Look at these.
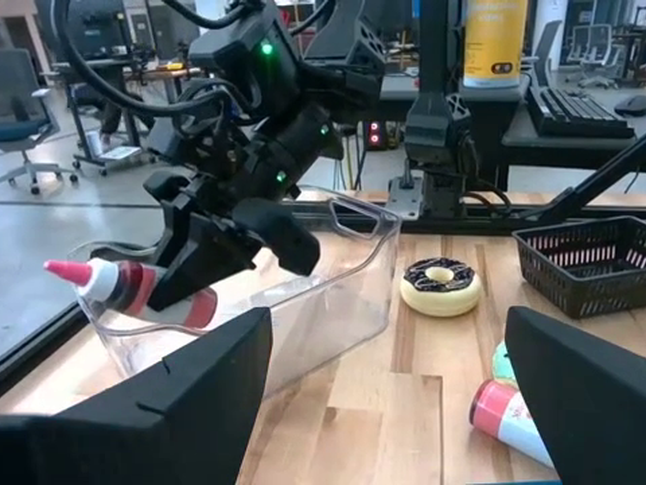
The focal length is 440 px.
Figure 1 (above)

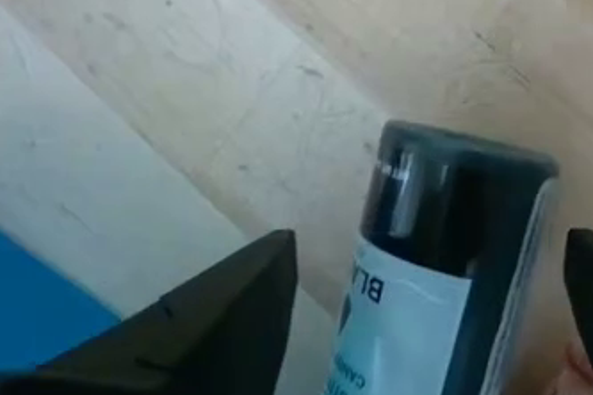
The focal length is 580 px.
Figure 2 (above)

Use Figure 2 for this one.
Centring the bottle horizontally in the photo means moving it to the left.
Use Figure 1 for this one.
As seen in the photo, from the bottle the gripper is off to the right.
